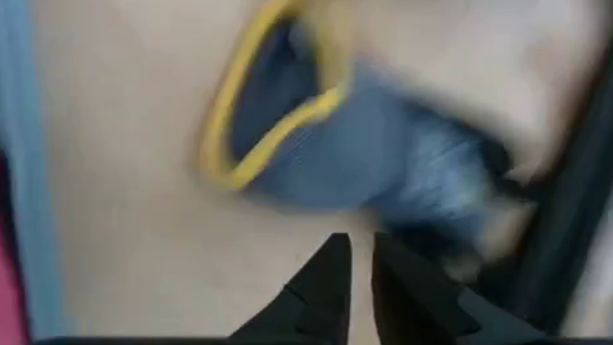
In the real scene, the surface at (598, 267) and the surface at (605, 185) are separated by 6.1 cm, point to point.
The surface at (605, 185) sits 27.9 cm from the camera.
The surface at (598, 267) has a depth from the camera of 29.4 cm.
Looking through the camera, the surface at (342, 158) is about 16.3 cm away.
